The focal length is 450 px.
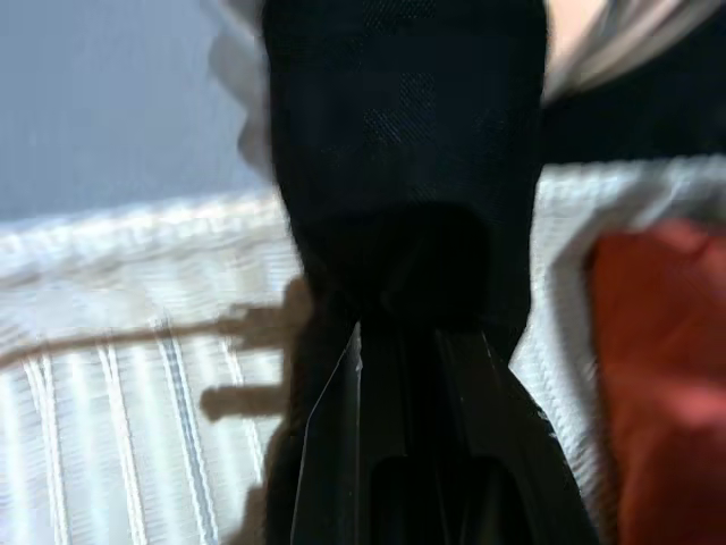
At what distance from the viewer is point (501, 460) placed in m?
0.067

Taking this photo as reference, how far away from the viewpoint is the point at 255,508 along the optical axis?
18.3 centimetres

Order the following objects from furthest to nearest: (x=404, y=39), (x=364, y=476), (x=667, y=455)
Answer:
(x=667, y=455), (x=404, y=39), (x=364, y=476)

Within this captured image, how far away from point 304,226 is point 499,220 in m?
0.050

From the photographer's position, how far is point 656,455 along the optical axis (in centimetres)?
19.9

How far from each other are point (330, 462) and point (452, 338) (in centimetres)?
3.6

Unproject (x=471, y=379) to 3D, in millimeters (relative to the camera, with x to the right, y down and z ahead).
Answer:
(20, 18, 80)

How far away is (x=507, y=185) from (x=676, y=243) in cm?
16.3

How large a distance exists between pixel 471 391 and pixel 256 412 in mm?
141

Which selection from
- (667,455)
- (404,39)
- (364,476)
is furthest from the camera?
(667,455)

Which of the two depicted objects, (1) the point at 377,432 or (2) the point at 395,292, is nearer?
(1) the point at 377,432

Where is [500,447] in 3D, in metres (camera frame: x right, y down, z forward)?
(0.022, 0.026, 0.068)

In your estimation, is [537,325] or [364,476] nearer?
[364,476]

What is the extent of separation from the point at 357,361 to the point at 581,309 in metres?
0.190

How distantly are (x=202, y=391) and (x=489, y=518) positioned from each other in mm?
153

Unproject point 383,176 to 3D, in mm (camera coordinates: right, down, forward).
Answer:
(6, -24, 105)

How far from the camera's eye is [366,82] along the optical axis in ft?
0.332

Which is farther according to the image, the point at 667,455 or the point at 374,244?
the point at 667,455

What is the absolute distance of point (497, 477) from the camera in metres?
0.067

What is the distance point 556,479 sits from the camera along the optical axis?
6.3cm

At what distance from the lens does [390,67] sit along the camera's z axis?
0.100m

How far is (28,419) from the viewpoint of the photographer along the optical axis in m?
0.181

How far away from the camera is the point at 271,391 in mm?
197
